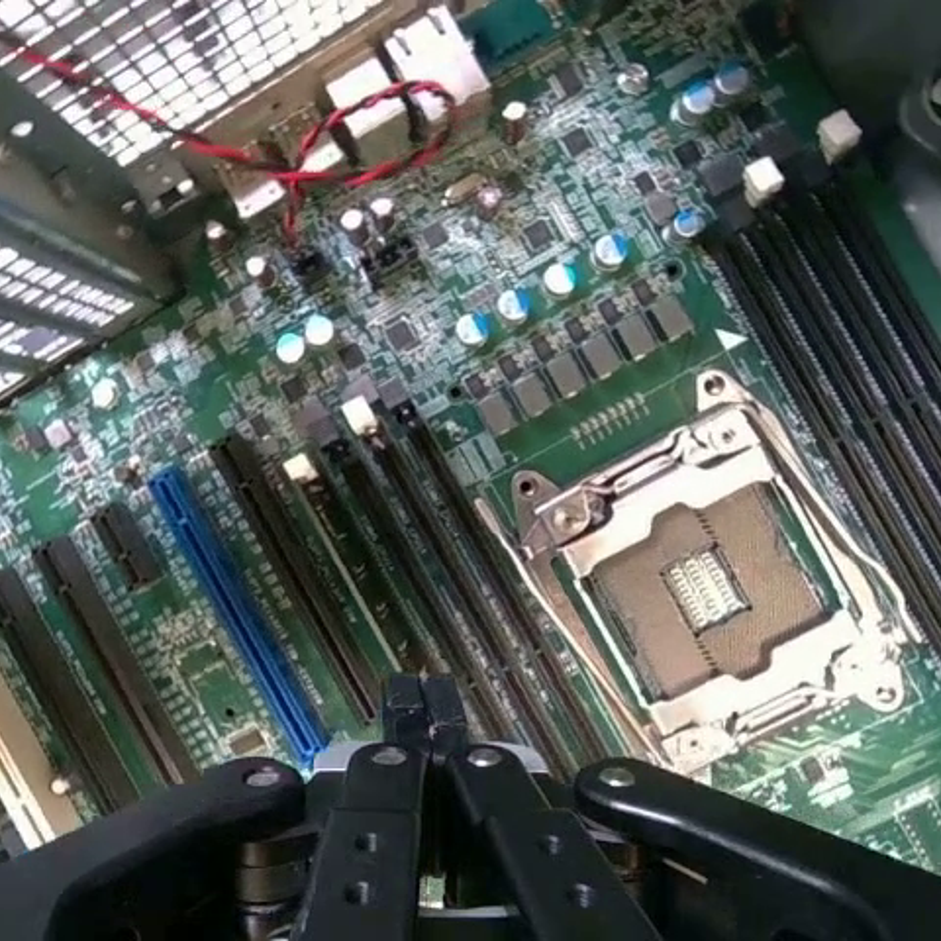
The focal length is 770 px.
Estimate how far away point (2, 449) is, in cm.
23.1
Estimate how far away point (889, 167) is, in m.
0.196
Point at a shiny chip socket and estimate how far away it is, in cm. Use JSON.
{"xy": [704, 598], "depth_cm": 20.7}
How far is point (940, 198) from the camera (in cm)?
19.0
